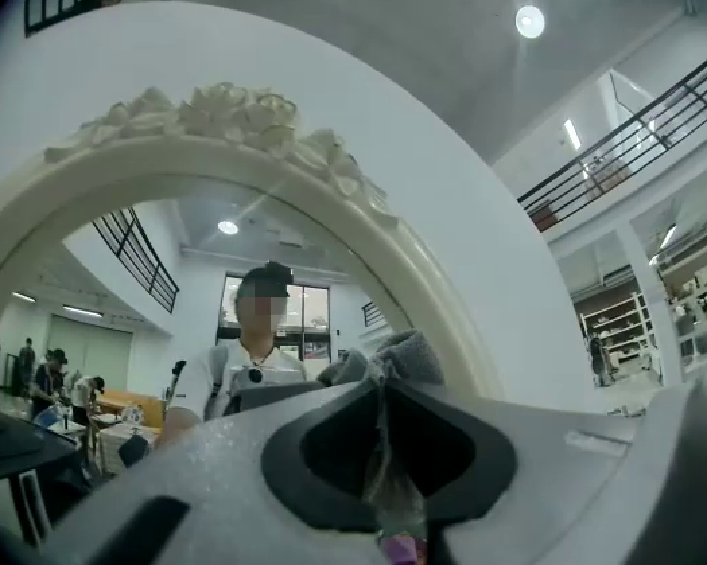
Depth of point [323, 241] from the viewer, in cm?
Approximately 18.2cm.
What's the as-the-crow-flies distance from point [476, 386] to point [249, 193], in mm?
My estimate is 251mm.
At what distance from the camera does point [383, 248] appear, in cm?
I'd estimate 16.2cm.
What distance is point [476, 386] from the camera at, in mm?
The depth is 141mm.
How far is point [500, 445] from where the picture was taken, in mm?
Roughly 41mm from the viewpoint.
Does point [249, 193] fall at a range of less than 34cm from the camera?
yes
